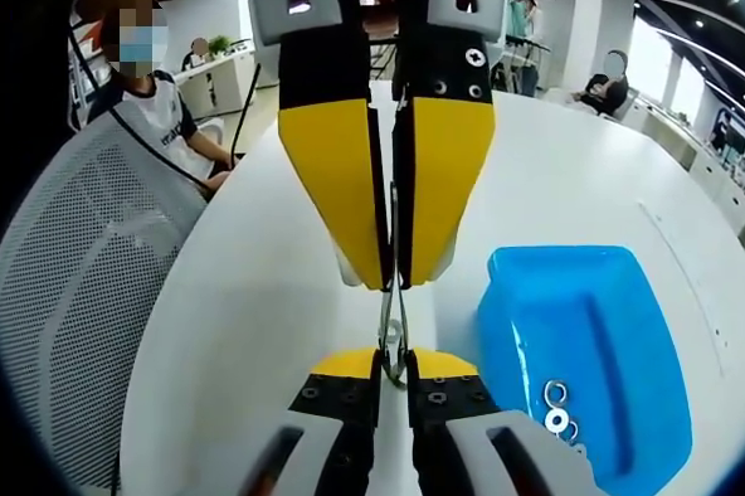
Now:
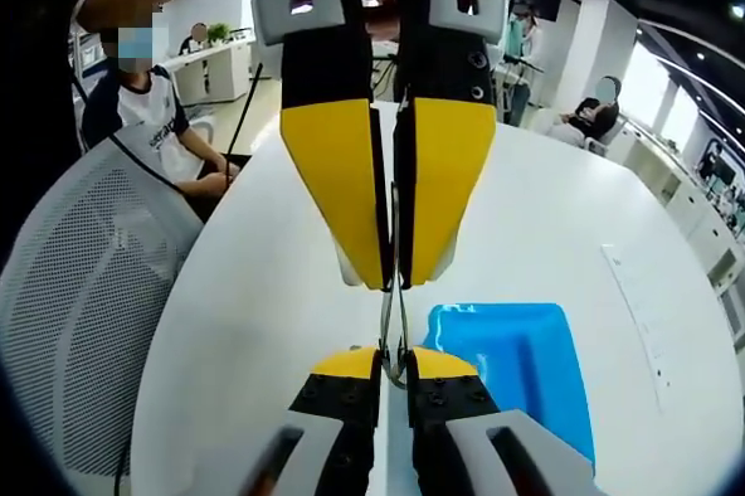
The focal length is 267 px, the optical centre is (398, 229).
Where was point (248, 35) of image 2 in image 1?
[249, 45]
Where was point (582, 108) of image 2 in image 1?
[591, 85]
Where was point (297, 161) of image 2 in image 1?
on the gripper
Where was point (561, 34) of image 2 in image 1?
[561, 15]
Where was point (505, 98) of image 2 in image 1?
[514, 82]
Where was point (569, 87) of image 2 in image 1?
[576, 66]
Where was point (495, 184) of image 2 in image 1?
[522, 145]
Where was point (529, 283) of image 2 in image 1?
[578, 239]
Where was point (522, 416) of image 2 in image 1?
on the gripper
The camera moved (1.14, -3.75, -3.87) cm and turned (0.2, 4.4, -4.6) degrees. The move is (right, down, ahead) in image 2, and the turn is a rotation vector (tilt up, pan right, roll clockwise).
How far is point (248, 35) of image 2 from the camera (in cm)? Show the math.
Match in image 1: (249, 45)
Lens distortion: too large to triangulate
Estimated depth ≈ 277.7 cm
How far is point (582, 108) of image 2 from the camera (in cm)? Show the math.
Match in image 1: (591, 85)
Lens distortion: too large to triangulate
Estimated depth ≈ 171.0 cm
